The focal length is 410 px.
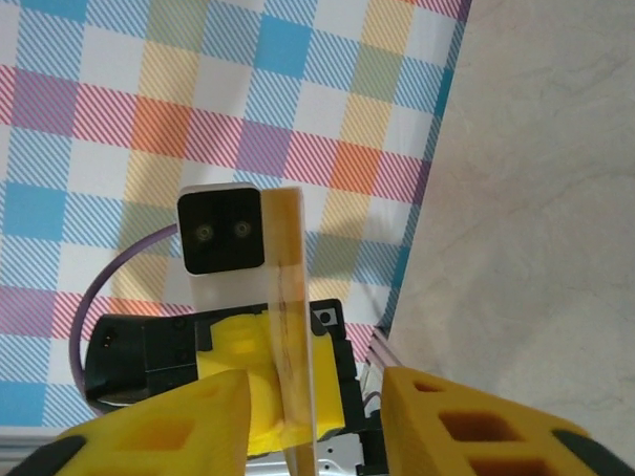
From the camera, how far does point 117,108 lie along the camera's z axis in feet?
2.154

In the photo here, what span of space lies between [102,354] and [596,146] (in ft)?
1.606

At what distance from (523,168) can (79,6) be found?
685mm

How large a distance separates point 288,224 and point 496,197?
20.50 inches

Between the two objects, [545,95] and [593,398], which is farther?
[545,95]

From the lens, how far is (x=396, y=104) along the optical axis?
30.64 inches

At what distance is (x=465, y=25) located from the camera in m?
0.780

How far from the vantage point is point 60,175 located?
656 mm

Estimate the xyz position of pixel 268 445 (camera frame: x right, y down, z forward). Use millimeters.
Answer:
(-16, 68, 134)

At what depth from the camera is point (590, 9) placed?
46.7 cm

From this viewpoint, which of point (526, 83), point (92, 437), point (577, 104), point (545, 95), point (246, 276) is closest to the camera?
point (92, 437)

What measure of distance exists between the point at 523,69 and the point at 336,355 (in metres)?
0.523

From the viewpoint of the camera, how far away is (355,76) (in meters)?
0.747

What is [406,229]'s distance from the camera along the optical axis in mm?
840

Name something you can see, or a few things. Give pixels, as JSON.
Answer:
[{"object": "card", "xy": [293, 329]}]

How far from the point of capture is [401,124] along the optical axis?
2.590ft

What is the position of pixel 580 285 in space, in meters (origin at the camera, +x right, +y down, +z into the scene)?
(0.268, 0.049, 0.424)

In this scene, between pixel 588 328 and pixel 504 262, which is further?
pixel 504 262
